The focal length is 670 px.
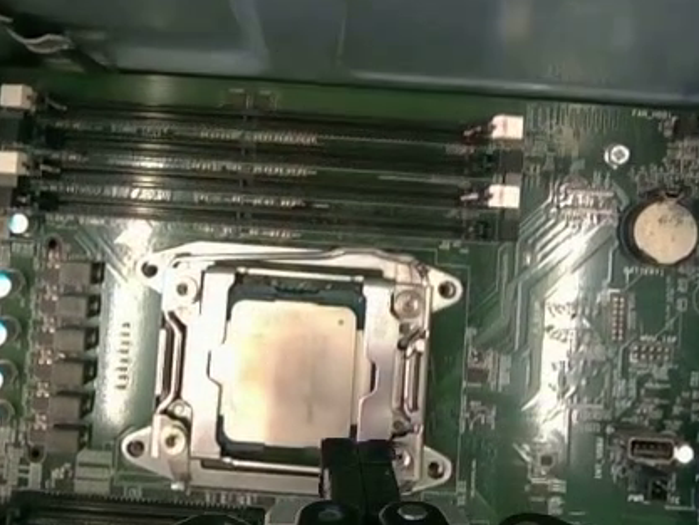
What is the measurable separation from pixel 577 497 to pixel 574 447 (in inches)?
0.61

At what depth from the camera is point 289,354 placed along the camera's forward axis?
203 mm

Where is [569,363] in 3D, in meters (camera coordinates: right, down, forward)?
(0.069, 0.031, 0.216)

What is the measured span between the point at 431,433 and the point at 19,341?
0.133m

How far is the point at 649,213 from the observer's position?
8.26 inches

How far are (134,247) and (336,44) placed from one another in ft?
0.295

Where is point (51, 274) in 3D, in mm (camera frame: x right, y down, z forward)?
(-95, 4, 207)

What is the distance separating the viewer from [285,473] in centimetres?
20.8

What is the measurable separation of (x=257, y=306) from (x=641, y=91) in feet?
0.445

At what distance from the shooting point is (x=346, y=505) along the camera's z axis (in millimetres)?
117

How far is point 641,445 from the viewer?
205mm

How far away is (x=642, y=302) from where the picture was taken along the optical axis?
0.216m

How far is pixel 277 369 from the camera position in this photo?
8.00 inches

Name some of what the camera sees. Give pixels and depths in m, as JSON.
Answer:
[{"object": "round coin battery", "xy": [662, 232], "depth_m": 0.210}, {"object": "cpu cover", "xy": [297, 282], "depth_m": 0.209}]

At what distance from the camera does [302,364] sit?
0.203 m
